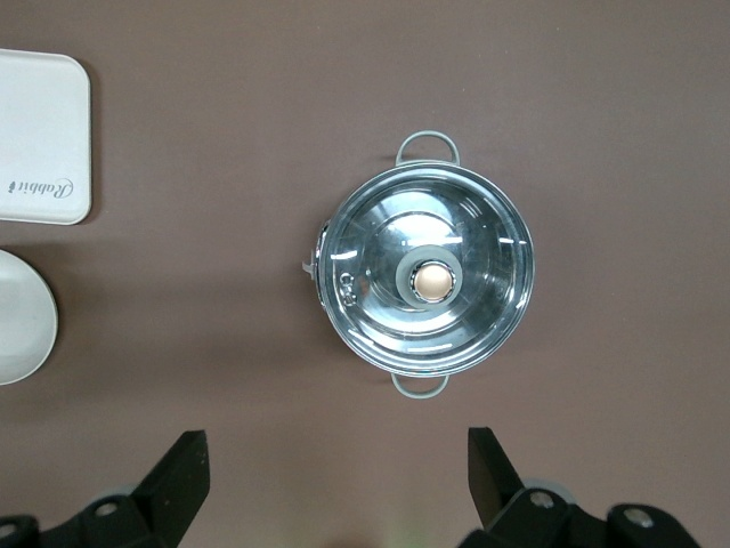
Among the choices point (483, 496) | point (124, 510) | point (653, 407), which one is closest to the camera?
point (124, 510)

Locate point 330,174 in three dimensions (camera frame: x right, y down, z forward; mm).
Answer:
(-51, -139, 602)

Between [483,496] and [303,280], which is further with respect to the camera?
[303,280]

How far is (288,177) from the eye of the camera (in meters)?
0.602

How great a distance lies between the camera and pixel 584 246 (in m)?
0.618

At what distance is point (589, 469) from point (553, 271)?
12.36 inches

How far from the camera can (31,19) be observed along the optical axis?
56.9cm

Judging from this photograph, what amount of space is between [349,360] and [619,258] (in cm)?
41.1

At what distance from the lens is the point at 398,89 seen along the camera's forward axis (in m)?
0.586

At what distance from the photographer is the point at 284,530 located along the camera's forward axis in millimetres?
677

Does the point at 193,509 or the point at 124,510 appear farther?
the point at 193,509

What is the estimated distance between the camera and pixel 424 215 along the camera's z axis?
0.571 m

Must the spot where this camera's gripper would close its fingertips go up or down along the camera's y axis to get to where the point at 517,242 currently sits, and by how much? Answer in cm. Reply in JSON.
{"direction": "up", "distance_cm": 9.8}

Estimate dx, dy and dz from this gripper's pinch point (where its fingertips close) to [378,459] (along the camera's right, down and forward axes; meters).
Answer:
(0.026, 0.216, 0.498)

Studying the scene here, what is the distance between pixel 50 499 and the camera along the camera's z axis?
665mm

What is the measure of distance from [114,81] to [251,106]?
18.4 centimetres

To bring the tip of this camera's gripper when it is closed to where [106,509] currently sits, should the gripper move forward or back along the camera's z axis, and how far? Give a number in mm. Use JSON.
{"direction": "back", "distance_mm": 61}

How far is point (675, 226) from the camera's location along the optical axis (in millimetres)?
615

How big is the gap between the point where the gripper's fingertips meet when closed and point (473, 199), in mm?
401

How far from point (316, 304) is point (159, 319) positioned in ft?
0.745

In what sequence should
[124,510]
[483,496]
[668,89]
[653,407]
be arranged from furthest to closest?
[653,407], [668,89], [483,496], [124,510]

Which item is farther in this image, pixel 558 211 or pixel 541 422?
pixel 541 422

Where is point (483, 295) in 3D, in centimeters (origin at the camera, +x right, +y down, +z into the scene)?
(14.9, 2.5, 57.0)

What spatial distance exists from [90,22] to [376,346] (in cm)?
55.9

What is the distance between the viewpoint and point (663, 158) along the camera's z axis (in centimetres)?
60.1

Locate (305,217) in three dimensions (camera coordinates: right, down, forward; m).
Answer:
(-0.087, -0.081, 0.611)

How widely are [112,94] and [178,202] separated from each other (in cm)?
16.4
